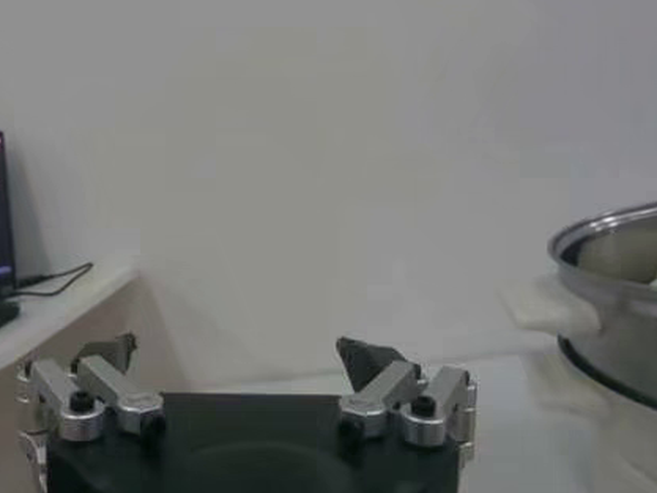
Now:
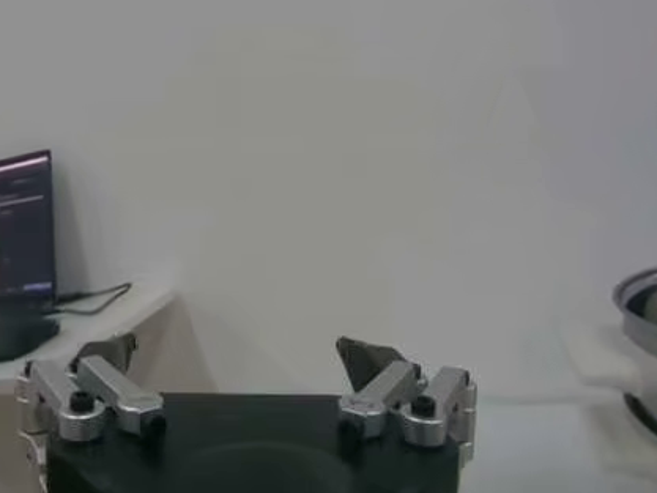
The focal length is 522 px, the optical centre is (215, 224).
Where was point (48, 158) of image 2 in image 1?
[0, 140]
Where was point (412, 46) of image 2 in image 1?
[360, 14]
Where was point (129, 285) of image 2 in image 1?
[91, 265]
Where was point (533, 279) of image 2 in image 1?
[482, 239]
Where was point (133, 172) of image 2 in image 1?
[88, 151]
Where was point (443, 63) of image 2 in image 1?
[391, 31]
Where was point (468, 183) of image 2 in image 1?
[419, 149]
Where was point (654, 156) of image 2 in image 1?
[591, 116]
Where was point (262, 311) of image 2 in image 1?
[224, 284]
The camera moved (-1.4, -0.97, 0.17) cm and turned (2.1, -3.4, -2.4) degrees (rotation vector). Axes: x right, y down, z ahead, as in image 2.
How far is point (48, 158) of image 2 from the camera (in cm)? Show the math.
In image 1: (0, 140)
Lens distortion: small
With the camera's turn undone = (0, 140) rotated by (-2.1, 3.4, 2.4) degrees = (40, 153)
Parallax in x = 40 − 48 = -8 px, too small to triangulate
Estimated depth ≈ 86.8 cm
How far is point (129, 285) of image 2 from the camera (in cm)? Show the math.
In image 1: (91, 265)
Lens distortion: small
With the camera's turn undone = (91, 265) rotated by (-2.1, 3.4, 2.4) degrees = (121, 279)
Parallax in x = 121 − 129 = -8 px, too small to triangulate
Estimated depth ≈ 84.1 cm
